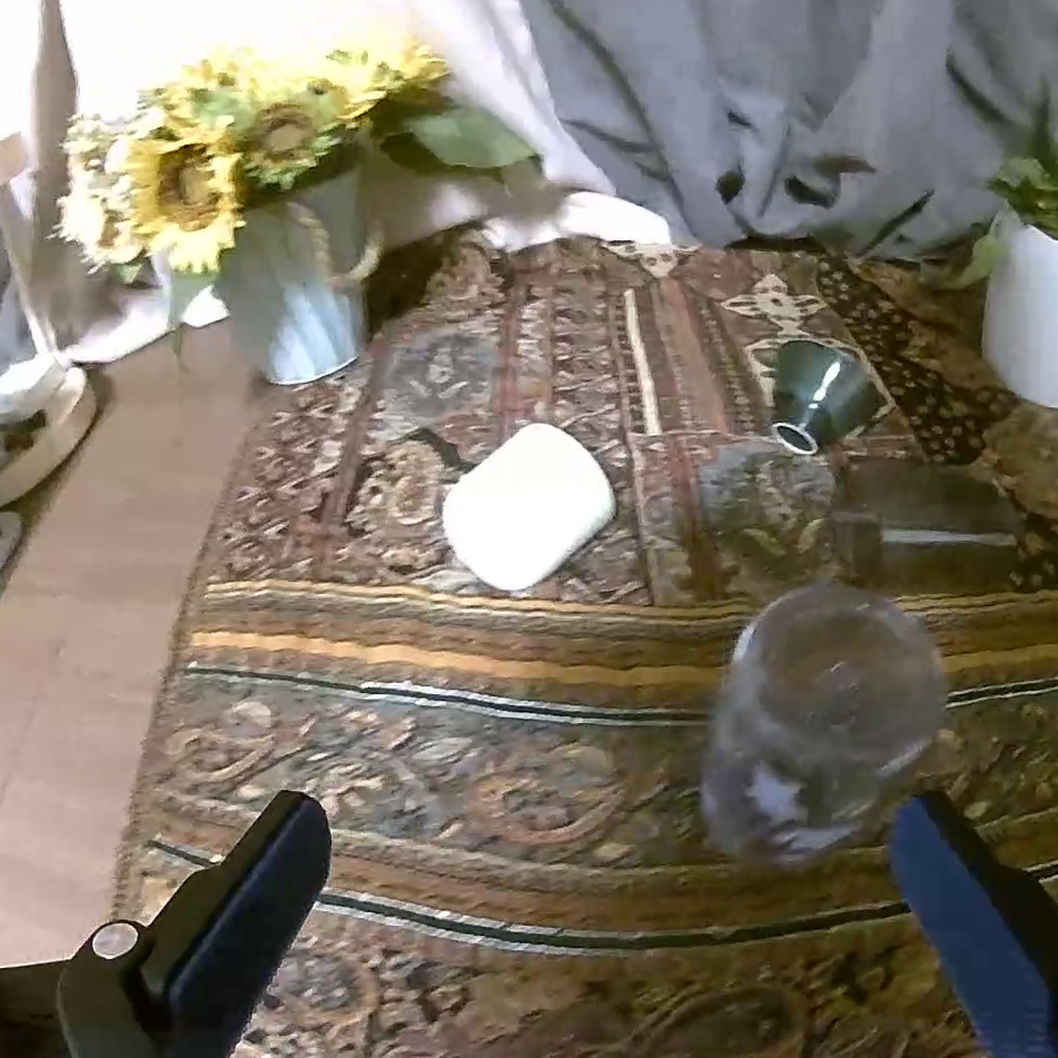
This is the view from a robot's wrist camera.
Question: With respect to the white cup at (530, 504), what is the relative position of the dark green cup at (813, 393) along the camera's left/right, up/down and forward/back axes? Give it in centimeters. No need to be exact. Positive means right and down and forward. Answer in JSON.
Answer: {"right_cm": 16, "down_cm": -8, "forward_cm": 7}

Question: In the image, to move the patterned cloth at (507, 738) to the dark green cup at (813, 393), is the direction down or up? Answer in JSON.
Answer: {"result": "up"}

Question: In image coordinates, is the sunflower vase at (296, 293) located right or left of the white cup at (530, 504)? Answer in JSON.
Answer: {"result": "left"}

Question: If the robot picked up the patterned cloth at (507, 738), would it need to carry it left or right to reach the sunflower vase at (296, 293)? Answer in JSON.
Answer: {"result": "left"}

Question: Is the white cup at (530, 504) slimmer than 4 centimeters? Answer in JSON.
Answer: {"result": false}

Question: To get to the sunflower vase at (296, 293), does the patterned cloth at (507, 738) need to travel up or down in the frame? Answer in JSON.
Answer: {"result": "up"}

